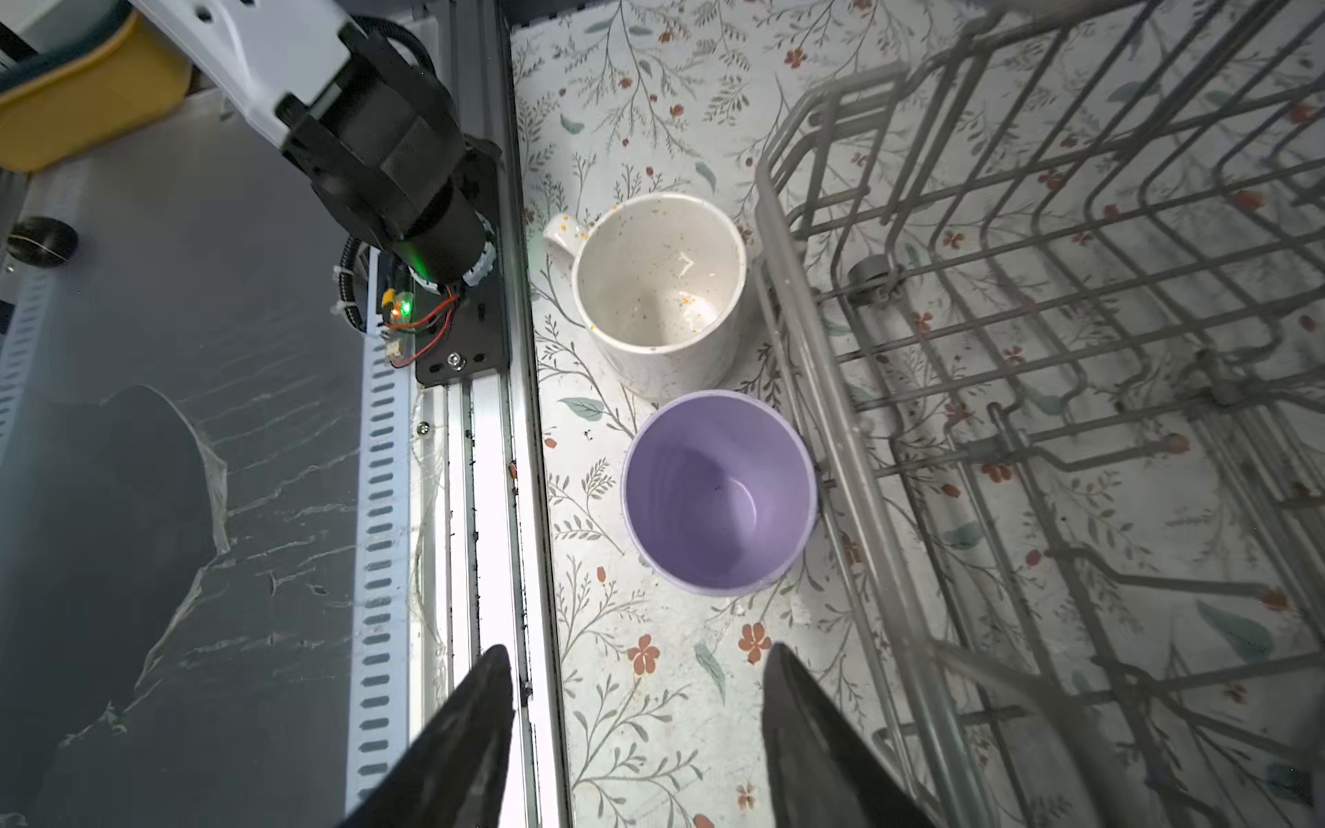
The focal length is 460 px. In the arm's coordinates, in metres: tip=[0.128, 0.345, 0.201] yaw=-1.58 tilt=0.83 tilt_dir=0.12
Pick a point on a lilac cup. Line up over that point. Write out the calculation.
Lilac cup: pixel (718, 494)
Spot straight below the gripper: (680, 615)
Offset right in the image ≈ 0.025 m
Offset up in the image ≈ 0.065 m
Image right, in the arm's axes = (cos(yaw), sin(yaw)) = (cos(-1.58), sin(-1.58)) = (-0.009, -1.000)
Image up, in the arm's axes = (-sin(yaw), cos(yaw)) = (1.000, -0.009)
Move = offset right * image right + offset up * image up = 0.025 * (-0.009, -1.000) + 0.065 * (1.000, -0.009) = (0.065, -0.026) m
Goal = tip + move = (0.128, 0.345) + (0.065, -0.026) = (0.193, 0.319) m
Distance to move = sqrt(0.065^2 + (-0.026)^2) = 0.070 m
Lined up before the move (within 0.02 m)? 0.070 >= 0.02, so no
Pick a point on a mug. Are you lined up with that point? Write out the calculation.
Mug: pixel (662, 287)
Spot straight below the gripper: (680, 615)
Offset right in the image ≈ -0.004 m
Offset up in the image ≈ 0.198 m
Image right, in the arm's axes = (cos(yaw), sin(yaw)) = (cos(-1.58), sin(-1.58)) = (-0.009, -1.000)
Image up, in the arm's axes = (-sin(yaw), cos(yaw)) = (1.000, -0.009)
Move = offset right * image right + offset up * image up = -0.004 * (-0.009, -1.000) + 0.198 * (1.000, -0.009) = (0.198, 0.002) m
Goal = tip + move = (0.128, 0.345) + (0.198, 0.002) = (0.326, 0.347) m
Distance to move = sqrt(0.198^2 + 0.002^2) = 0.198 m
Lined up (within 0.02 m)? 0.198 >= 0.02, so no
